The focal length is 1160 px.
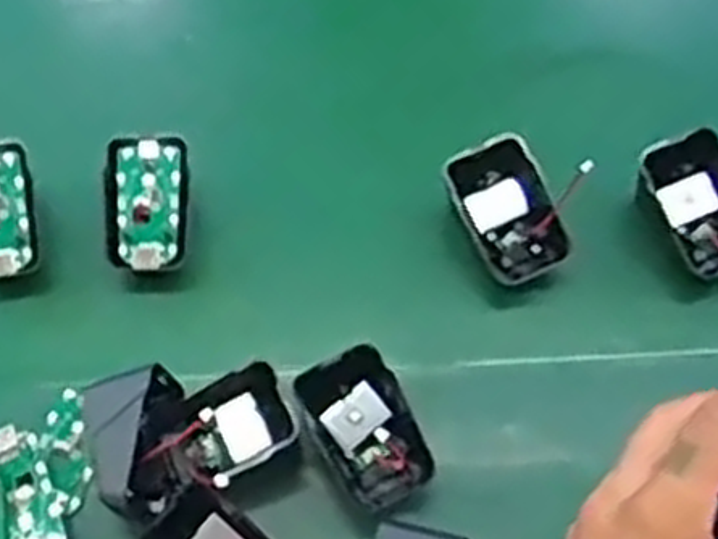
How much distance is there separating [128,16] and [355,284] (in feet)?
0.778

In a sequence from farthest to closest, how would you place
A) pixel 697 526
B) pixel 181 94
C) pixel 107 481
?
pixel 181 94 > pixel 107 481 > pixel 697 526

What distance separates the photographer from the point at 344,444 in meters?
0.527

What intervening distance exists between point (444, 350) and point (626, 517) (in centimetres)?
44.4

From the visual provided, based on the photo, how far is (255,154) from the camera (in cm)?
79.2

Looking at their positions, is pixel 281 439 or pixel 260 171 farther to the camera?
pixel 260 171

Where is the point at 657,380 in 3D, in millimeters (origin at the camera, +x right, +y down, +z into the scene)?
(142, 53, 560)

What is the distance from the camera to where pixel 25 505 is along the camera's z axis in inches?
20.29

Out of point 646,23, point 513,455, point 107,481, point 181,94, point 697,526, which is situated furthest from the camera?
point 646,23

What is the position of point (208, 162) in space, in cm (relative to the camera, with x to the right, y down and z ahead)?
(-10.1, -7.2, 78.5)

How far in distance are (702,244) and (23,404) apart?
1.114 feet

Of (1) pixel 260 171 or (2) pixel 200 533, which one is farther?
(1) pixel 260 171

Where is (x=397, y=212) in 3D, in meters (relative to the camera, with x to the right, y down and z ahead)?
(0.027, -0.040, 0.820)

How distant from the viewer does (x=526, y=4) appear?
85.0cm

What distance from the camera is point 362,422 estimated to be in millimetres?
528

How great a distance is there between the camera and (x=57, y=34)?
740 mm

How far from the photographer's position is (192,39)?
0.756 m

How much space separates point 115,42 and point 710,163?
379 millimetres

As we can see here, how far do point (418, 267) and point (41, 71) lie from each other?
28.8 centimetres

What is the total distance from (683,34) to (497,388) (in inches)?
16.74

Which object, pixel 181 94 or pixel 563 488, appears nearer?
pixel 563 488

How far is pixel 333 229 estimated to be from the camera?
814mm

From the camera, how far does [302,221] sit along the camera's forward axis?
31.86 inches
